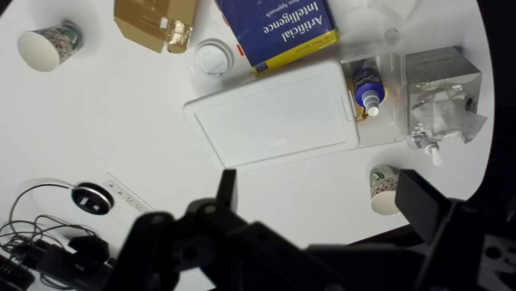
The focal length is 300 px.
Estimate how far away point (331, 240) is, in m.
0.975
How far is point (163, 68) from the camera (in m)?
0.687
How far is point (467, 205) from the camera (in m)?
0.116
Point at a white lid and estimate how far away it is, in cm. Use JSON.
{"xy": [278, 120], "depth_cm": 59.8}
